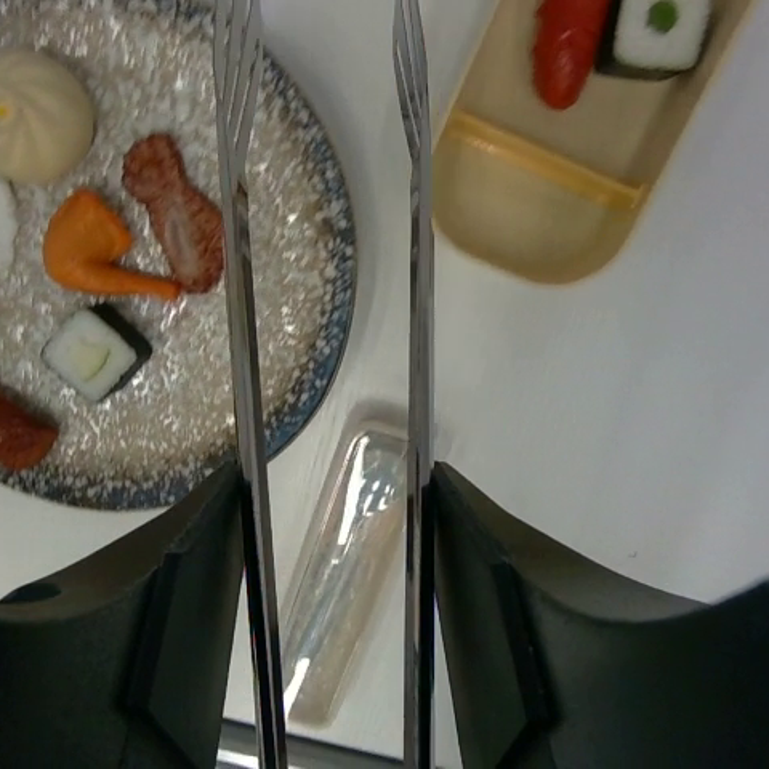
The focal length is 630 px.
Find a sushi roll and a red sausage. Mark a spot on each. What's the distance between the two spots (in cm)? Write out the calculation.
Sushi roll: pixel (96, 351), depth ≈ 32.2 cm
Red sausage: pixel (569, 24), depth ≈ 27.1 cm
Offset in the image plane ≈ 26.5 cm
Depth offset = 32.2 − 27.1 = 5.1 cm
Distance = √(offset in the image plane² + depth offset²) = √(26.5² + 5.1²) = 27.0 cm
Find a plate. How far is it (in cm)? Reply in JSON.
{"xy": [132, 452], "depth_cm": 36.1}
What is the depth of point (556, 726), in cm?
6.4
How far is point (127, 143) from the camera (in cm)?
31.4
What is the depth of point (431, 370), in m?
0.346
